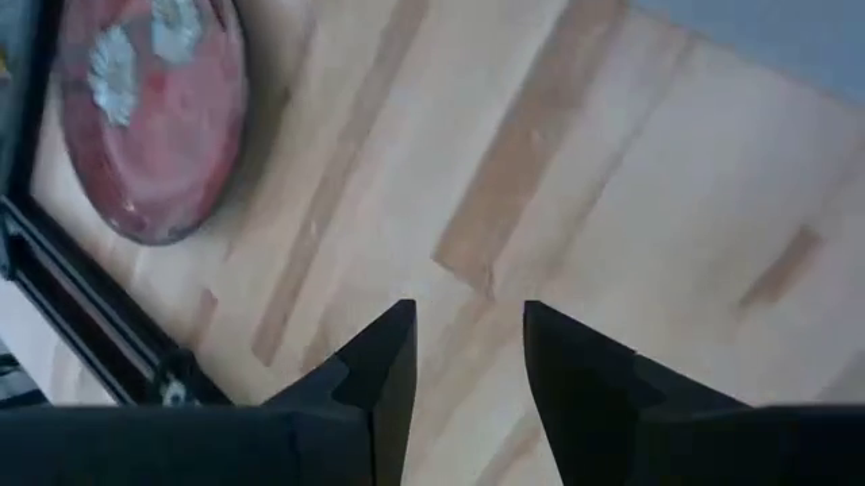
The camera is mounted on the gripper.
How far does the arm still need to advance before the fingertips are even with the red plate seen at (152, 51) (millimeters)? The red plate seen at (152, 51): 253 millimeters.
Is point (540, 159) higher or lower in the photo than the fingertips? In the photo, point (540, 159) appears higher than the fingertips.
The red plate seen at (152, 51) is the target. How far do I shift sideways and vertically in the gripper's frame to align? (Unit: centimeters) Go 22.2 centimeters left and 8.2 centimeters up.
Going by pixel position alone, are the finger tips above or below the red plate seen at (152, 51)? In the frame, the finger tips are below the red plate seen at (152, 51).
